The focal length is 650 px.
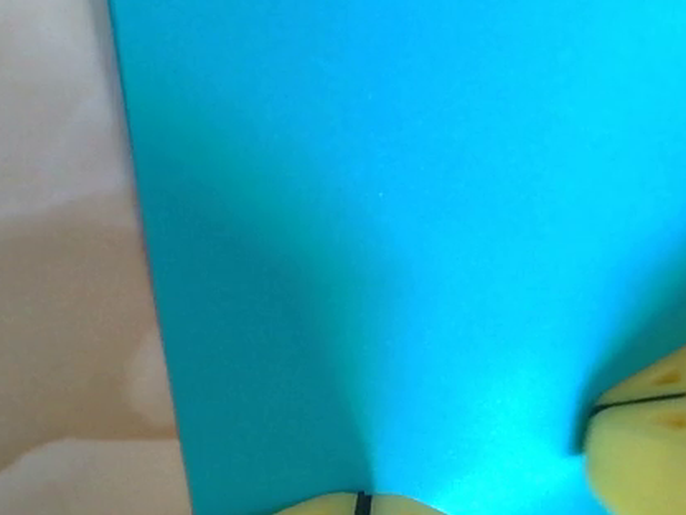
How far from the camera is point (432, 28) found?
2.53 inches

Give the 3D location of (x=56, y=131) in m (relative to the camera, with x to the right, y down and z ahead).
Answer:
(-0.022, -0.009, 0.049)

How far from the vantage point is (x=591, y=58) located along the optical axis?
7.6 centimetres

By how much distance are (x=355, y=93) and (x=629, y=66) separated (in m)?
0.04

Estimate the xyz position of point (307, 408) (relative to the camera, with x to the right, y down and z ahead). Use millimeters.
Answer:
(-4, 17, 72)

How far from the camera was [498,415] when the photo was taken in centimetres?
9.1

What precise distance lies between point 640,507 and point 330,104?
0.276 ft

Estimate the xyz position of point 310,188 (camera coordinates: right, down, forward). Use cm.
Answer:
(-0.3, -0.7, 6.3)

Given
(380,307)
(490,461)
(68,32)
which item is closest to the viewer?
(68,32)

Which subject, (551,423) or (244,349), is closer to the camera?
(244,349)

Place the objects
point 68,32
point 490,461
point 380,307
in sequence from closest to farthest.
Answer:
point 68,32 → point 380,307 → point 490,461

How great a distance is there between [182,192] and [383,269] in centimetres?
2.5

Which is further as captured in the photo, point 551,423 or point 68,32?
point 551,423

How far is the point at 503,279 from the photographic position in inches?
3.21

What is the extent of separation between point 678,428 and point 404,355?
0.05 meters

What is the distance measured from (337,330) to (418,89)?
0.087ft

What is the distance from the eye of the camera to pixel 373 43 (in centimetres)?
6.2

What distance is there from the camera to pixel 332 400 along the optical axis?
0.07m

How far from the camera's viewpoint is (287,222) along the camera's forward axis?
0.06m

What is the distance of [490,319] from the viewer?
8.3 cm

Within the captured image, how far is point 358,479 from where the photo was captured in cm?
8.0

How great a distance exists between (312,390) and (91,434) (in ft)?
0.08

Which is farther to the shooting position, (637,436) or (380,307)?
(637,436)
